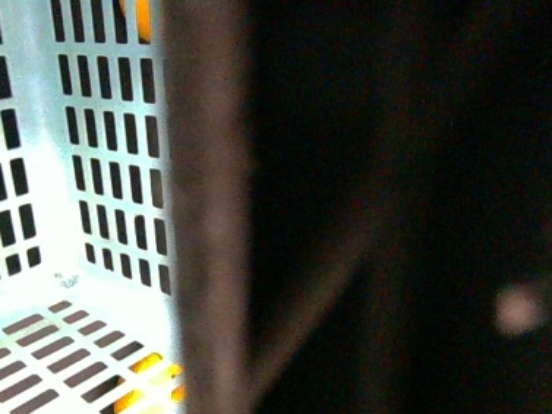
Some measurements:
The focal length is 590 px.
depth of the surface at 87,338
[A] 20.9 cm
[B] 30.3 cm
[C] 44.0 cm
B
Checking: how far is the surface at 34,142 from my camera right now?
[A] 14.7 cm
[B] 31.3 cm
B
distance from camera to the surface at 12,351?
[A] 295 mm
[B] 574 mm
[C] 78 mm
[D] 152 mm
A
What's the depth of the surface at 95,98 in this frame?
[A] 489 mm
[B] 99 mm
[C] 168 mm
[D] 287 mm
D
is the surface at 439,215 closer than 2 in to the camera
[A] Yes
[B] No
B
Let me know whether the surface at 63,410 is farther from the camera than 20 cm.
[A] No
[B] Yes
B
